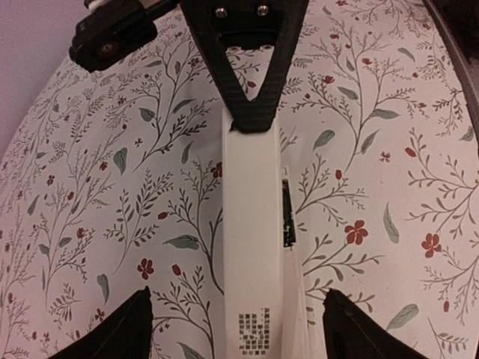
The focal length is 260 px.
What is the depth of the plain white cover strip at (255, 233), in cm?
12.1
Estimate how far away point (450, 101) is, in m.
0.191
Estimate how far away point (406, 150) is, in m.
0.184
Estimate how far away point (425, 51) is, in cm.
22.5
